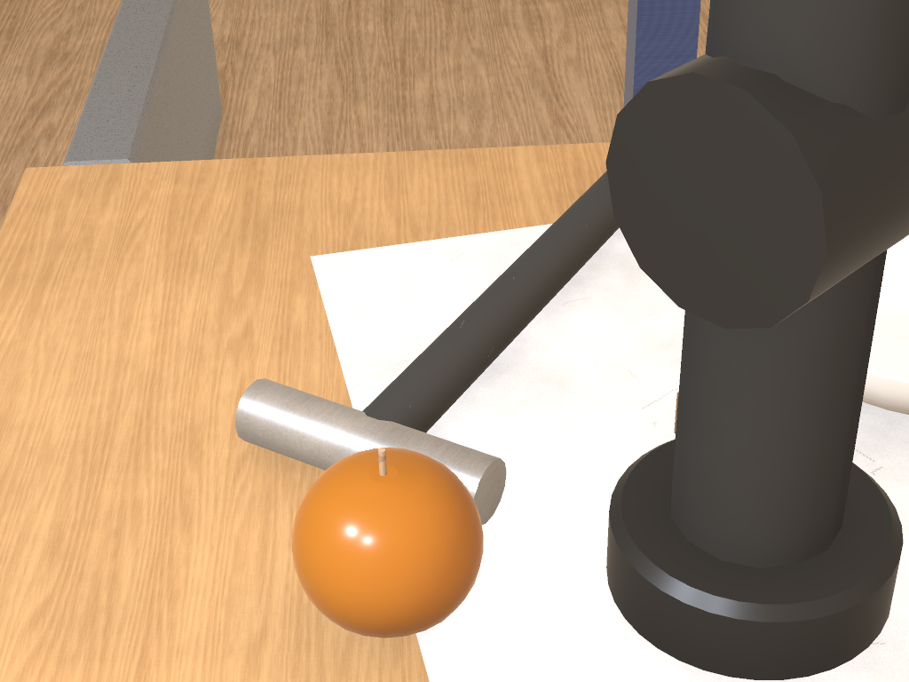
> Looking at this photo, what's the depth of pixel x=347, y=567?
Options: 486 millimetres | 311 millimetres
486 millimetres
> I'm trying to figure out if pixel x=388, y=72 or the hammer located at x=437, y=368 is closer to the camera. Which?
Options: pixel x=388, y=72 | the hammer located at x=437, y=368
the hammer located at x=437, y=368
> How far is pixel x=347, y=567 to the hammer located at x=437, y=368?
Options: 87 millimetres | 144 millimetres
144 millimetres
> Pixel x=649, y=631 and pixel x=90, y=380: which of them is farther from the lens?
Options: pixel x=649, y=631 | pixel x=90, y=380
pixel x=90, y=380
> Quick check: how far is pixel x=649, y=631 from pixel x=580, y=156?
Options: 170 millimetres | 78 millimetres | 368 millimetres | 36 millimetres
368 millimetres
